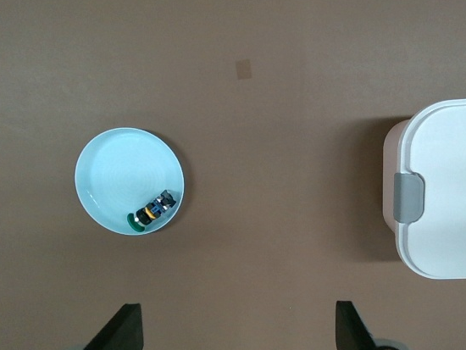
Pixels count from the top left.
**need width of the blue plate**
Roughly 18.5 centimetres.

**Can you tell how far the blue plate is from the camera?**
Roughly 56.7 centimetres.

